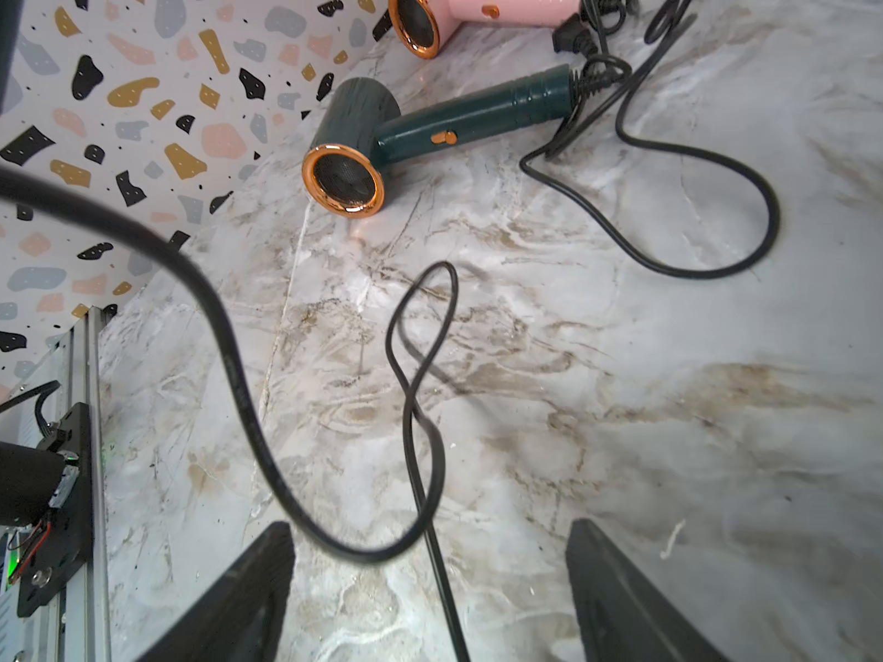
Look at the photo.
Prompt: remaining end effector advance to the handle at (x=532, y=100)?
Response: 262 mm

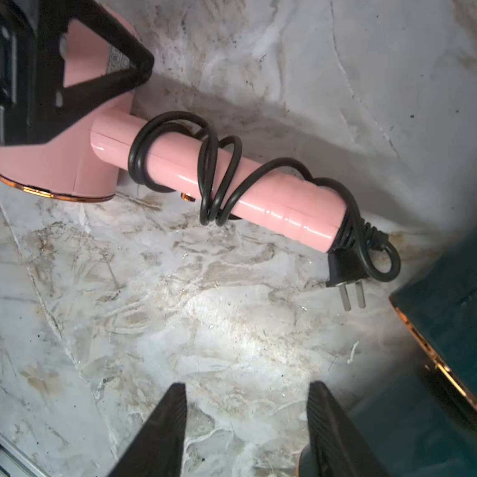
Prompt: remaining end effector advance to the pink handle?
Response: 83 mm

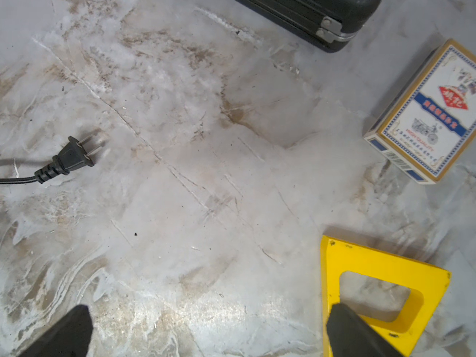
Prompt: remaining end effector advance to the plug?
Response: 139 mm

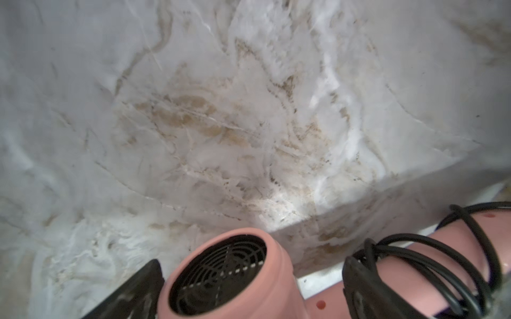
Prompt: remaining end effector advance to the pink hair dryer?
Response: 13 mm

